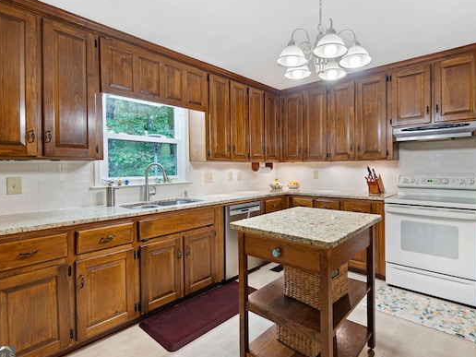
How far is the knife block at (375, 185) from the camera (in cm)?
340.1
